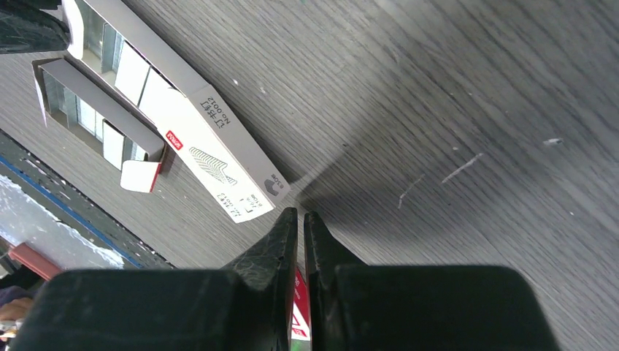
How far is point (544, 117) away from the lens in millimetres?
81

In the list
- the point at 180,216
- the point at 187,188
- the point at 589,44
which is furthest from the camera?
the point at 180,216

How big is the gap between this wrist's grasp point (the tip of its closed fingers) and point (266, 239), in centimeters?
4.4

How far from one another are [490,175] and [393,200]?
35mm

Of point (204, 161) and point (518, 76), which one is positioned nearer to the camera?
point (518, 76)

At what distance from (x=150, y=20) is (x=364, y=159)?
0.097 m

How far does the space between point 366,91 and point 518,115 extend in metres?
0.042

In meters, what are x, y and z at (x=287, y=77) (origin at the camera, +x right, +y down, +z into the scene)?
(-0.006, -0.035, 0.108)

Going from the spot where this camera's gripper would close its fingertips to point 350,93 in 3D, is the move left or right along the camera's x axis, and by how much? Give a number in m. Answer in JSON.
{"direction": "right", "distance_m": 0.017}

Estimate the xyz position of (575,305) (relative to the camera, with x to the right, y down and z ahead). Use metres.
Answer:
(0.100, 0.046, 0.116)

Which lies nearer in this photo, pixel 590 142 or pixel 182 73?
pixel 590 142

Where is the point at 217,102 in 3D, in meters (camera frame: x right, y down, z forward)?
(-0.034, -0.030, 0.124)

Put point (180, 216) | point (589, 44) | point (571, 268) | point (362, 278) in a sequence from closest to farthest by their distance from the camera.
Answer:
1. point (362, 278)
2. point (589, 44)
3. point (571, 268)
4. point (180, 216)

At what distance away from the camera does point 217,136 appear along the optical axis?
0.395ft

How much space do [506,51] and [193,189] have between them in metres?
0.164

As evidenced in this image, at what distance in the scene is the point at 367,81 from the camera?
9.7 cm

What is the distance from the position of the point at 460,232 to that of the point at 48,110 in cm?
20.7

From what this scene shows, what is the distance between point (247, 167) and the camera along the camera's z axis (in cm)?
12.6

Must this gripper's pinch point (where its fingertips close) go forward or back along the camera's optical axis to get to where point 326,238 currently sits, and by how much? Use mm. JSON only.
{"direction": "back", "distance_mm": 42}

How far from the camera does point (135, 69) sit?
0.119 m

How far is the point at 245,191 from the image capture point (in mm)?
131

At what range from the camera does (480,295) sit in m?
0.032

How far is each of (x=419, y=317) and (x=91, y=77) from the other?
0.616 feet

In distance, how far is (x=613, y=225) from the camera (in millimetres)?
91

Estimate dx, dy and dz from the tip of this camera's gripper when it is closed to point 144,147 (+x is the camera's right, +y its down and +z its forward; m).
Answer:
(-0.078, -0.034, 0.009)

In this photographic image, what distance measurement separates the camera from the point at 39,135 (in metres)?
0.238

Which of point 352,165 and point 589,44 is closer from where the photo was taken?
point 589,44
